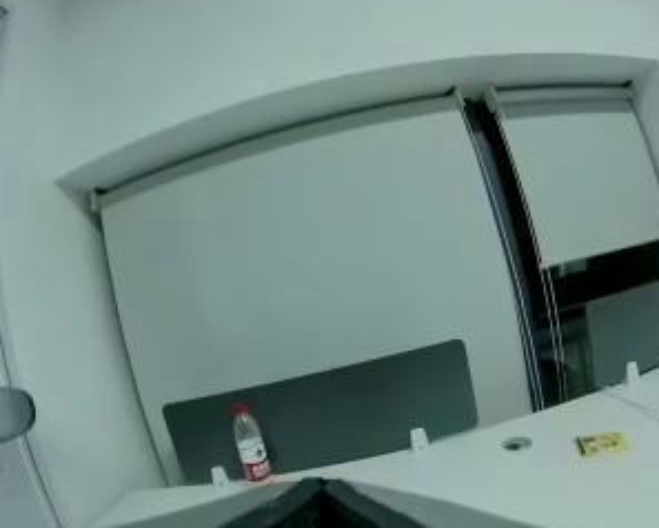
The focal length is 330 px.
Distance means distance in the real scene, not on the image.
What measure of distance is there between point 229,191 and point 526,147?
97.5 centimetres

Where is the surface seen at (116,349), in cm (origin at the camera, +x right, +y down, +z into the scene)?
(-70.5, 26.4, 96.4)

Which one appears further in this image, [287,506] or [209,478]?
[209,478]

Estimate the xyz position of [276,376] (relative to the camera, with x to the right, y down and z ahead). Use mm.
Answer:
(-157, 326, 933)

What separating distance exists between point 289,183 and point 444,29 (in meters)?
0.65

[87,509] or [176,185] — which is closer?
[87,509]

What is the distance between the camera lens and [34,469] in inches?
21.33

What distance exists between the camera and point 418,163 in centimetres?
98.5

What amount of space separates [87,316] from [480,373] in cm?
121.0

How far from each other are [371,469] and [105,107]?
128.3 cm

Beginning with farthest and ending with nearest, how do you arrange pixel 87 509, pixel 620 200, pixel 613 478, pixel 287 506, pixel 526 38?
pixel 620 200 → pixel 526 38 → pixel 87 509 → pixel 613 478 → pixel 287 506

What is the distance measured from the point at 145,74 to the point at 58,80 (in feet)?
1.29

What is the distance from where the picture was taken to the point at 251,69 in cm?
88.9

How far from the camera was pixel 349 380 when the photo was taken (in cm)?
74.6

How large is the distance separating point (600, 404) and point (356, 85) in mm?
1068

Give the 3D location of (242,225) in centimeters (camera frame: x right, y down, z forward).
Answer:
(-25.7, -11.9, 98.8)

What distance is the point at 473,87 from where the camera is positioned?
1.01m

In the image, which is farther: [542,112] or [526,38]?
[542,112]

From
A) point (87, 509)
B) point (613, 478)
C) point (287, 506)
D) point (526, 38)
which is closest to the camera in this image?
point (287, 506)

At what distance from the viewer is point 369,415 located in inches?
29.00

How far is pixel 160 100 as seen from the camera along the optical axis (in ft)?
2.94

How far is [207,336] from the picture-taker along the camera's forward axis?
956 millimetres

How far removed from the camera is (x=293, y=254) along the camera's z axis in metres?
0.97
